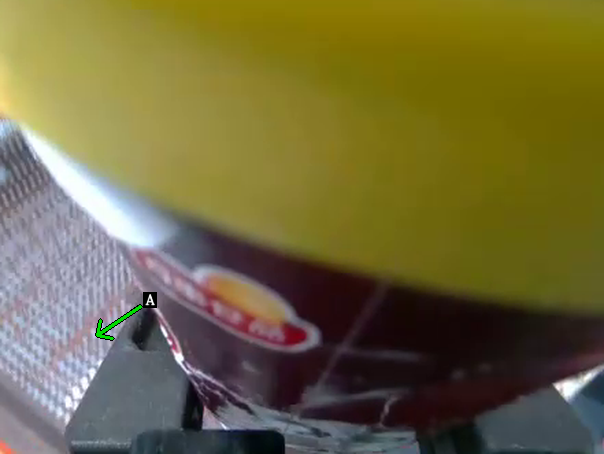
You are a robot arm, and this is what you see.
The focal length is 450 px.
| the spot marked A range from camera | 46.8 cm |
